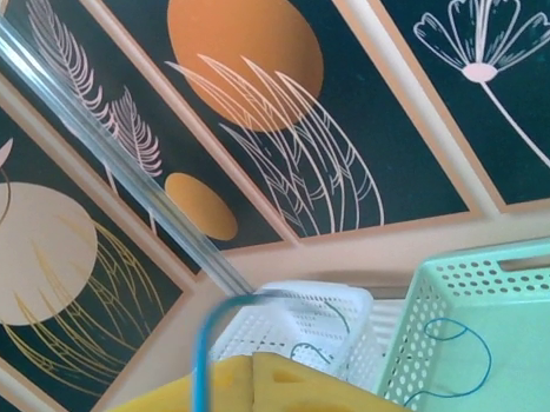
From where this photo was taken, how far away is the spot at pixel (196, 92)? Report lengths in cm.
67.9
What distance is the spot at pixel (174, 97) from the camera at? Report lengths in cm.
71.1
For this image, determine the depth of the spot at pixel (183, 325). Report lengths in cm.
95.8
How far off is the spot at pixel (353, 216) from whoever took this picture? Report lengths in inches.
27.3
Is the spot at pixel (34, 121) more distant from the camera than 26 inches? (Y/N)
Y.
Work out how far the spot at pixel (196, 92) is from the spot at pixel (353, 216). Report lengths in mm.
295
